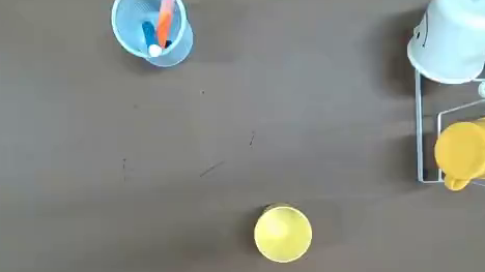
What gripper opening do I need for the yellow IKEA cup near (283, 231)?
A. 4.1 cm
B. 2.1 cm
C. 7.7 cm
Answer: C
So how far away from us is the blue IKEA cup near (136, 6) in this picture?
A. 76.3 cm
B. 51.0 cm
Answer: B
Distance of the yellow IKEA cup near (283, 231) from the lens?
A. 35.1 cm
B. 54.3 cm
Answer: B
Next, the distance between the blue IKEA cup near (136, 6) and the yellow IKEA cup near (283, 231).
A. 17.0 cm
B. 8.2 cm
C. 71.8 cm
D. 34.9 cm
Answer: D
